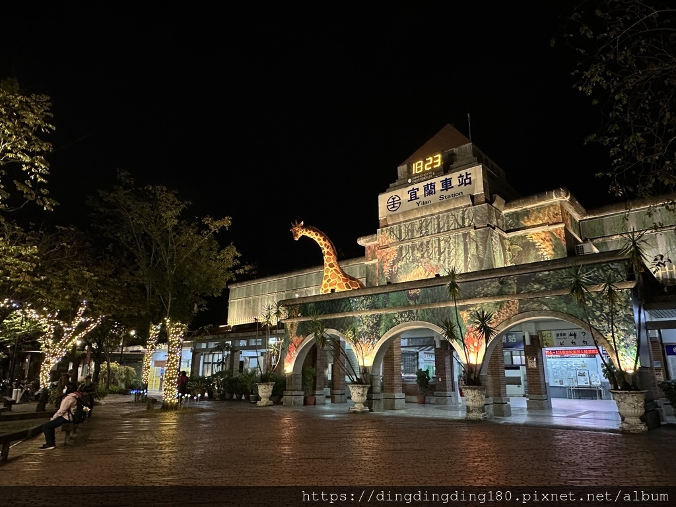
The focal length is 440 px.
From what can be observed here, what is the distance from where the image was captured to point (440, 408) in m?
16.3

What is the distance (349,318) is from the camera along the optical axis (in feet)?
52.6

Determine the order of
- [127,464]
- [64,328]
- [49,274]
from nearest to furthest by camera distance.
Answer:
[127,464]
[49,274]
[64,328]

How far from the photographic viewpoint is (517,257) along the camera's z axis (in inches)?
680

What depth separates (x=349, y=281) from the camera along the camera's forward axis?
17.9m

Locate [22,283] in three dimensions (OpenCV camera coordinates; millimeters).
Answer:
(-9096, 867, 12594)

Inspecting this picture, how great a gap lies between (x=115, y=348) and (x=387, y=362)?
15.5 metres

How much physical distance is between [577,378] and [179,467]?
64.4ft

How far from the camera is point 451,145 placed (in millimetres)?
18875

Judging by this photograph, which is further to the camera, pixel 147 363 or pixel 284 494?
pixel 147 363

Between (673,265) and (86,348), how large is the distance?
2851cm

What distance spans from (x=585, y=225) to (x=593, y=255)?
713cm

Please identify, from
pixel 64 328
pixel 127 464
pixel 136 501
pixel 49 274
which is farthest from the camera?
pixel 64 328

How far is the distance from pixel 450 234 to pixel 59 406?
1392cm

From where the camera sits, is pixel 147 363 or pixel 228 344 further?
pixel 228 344

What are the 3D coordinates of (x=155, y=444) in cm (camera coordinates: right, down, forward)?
(-348, 364, 832)

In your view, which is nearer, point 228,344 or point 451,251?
point 451,251

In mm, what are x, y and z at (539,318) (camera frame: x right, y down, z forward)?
(5639, 1818, 12203)

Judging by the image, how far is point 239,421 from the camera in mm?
12203

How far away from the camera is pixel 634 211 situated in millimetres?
15641

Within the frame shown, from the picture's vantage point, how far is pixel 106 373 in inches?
1022

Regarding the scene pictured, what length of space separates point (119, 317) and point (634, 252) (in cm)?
2042

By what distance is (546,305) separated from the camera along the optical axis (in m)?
11.8
